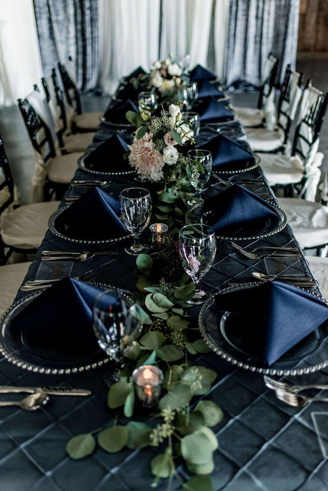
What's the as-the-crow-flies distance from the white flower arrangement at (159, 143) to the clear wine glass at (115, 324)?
0.92 meters
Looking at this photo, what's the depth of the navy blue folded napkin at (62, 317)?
1.73 meters
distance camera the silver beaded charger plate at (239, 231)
2.17 meters
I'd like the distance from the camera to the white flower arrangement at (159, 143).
2.35 meters
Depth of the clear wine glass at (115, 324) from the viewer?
1.60 meters
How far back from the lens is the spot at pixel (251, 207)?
2.20 meters
